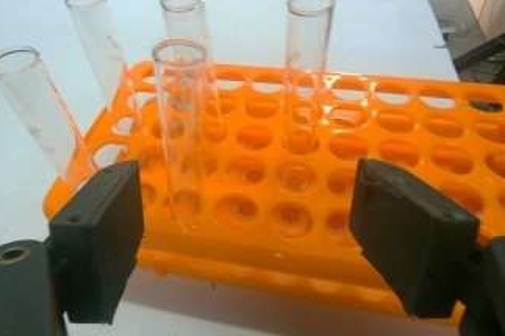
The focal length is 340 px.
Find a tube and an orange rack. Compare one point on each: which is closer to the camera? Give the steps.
Tube: at (17, 72), depth ~ 9.4 cm
Orange rack: at (462, 132), depth ~ 16.4 cm
Compare the depths: 9.4 < 16.4
Closer to the camera: tube
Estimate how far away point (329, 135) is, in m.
0.166
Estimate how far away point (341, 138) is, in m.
0.166
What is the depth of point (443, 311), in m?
0.073
